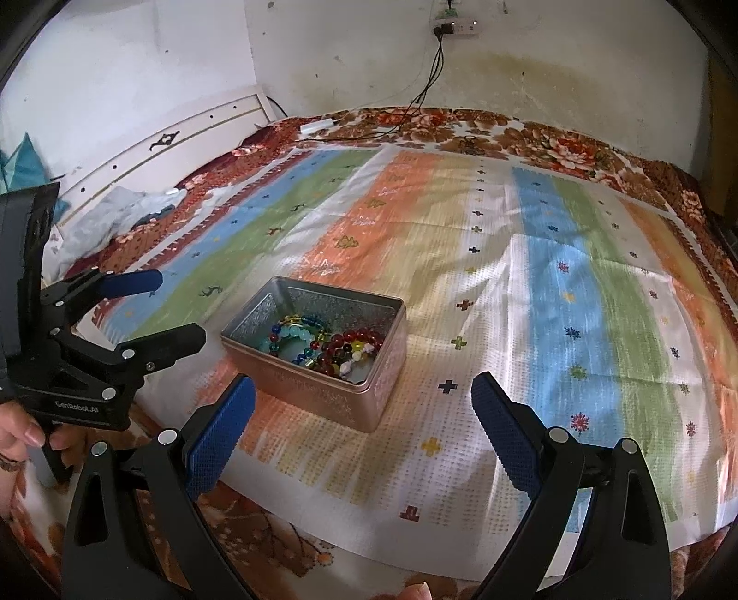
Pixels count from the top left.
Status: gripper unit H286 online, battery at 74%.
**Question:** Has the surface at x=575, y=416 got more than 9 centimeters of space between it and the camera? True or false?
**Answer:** True.

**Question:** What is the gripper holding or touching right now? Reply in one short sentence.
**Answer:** The gripper at the bottom of the view is open and isn't holding anything.

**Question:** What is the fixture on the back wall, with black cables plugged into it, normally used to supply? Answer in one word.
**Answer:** Electricity

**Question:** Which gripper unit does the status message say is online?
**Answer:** Unit H286

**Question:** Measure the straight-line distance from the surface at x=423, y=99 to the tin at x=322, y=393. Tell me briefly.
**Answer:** 115.4 centimeters

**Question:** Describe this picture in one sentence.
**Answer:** Gripper jaws reach over a bed with a striped, patterned cover, on which sits an open metallic box of colourful beaded jewellery, with a power outlet on the wall behind.

